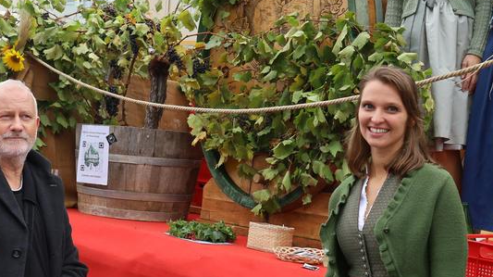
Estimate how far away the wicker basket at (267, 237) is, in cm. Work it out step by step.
Edges: (247, 234), (292, 241)
Physical size: about 20.5 cm
Apparent size = sqrt((292 - 247)^2 + (241 - 234)^2) = 46 px
Focal length: about 780 px
Depth = focal length * physical size / apparent size = 780 * 20.5 / 46 = 347.6 cm
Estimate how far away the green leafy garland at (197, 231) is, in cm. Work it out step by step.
Edges: (167, 229), (235, 234)
Physical size: about 32.6 cm
Apparent size = sqrt((235 - 167)^2 + (234 - 229)^2) = 68 px
Depth = focal length * physical size / apparent size = 780 * 32.6 / 68 = 373.9 cm
